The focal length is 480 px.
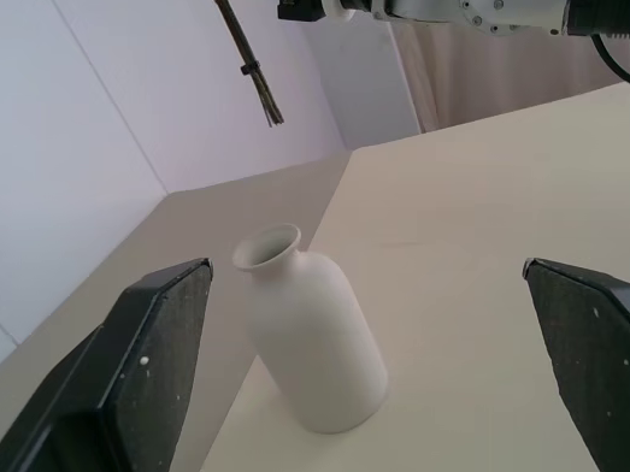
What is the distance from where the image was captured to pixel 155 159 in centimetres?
93.1

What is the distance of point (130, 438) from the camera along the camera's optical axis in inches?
2.48

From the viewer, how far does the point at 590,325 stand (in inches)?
3.09

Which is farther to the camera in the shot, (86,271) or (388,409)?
(86,271)

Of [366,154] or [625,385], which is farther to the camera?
[366,154]

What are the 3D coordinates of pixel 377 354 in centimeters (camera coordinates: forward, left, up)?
(37.5, -5.0, -9.4)

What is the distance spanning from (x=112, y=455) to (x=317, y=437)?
0.319 meters

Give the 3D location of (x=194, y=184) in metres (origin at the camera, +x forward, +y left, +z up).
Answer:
(1.008, 0.254, 0.108)

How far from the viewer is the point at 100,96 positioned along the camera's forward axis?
2.774 ft

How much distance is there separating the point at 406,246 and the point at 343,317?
19.6 centimetres

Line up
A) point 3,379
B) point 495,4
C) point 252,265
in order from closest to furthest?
1. point 495,4
2. point 252,265
3. point 3,379

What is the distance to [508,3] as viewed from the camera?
25.0 cm

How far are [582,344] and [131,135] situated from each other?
925mm

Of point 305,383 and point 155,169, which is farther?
point 155,169

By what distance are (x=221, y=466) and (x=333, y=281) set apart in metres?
0.173

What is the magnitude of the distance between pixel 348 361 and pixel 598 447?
27.9 cm

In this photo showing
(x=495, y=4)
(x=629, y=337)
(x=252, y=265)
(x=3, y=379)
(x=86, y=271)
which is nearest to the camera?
(x=629, y=337)

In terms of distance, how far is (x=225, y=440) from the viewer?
1.271 ft

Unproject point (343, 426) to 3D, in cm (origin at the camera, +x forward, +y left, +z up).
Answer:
(34.9, -2.1, -14.2)

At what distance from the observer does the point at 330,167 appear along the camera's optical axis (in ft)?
2.648

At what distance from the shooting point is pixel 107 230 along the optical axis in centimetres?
81.3

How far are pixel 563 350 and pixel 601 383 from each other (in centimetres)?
1.3

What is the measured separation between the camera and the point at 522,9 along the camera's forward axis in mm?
250
